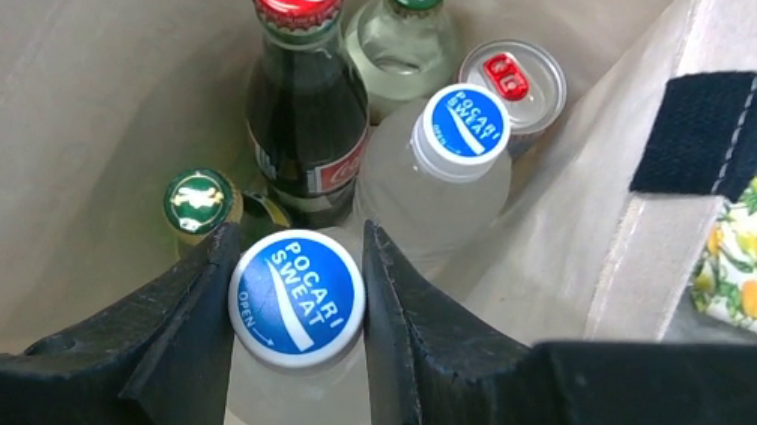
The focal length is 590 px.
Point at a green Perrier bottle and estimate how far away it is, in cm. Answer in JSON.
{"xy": [200, 198], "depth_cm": 21.1}
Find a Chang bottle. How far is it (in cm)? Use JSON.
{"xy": [404, 45], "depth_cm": 28.5}
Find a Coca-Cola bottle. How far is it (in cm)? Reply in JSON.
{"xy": [307, 117], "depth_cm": 23.2}
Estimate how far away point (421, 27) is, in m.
0.276
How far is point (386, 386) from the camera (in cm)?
8.8
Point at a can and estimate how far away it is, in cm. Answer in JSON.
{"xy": [524, 75], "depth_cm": 28.5}
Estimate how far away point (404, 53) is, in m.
0.288
